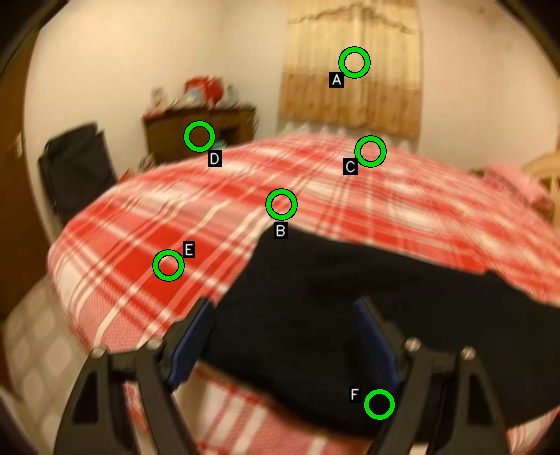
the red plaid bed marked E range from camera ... 15.8 centimetres
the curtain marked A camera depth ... 153.5 centimetres
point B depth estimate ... 26.4 centimetres
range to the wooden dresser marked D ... 158.1 centimetres
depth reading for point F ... 7.8 centimetres
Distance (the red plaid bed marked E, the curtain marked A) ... 243.4 centimetres
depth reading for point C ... 79.9 centimetres
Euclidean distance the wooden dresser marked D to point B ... 171.4 centimetres
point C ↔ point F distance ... 91.4 centimetres
